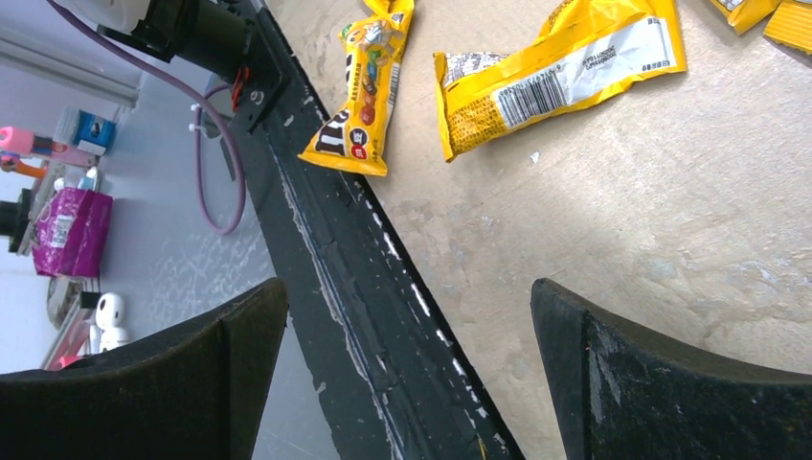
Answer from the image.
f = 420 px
(1) How long is a straight line from the fingertips to the yellow packet @ (345, 148)? (in millimeters) A rough figure will do.
Solution: The yellow packet @ (345, 148) is 154 mm away.
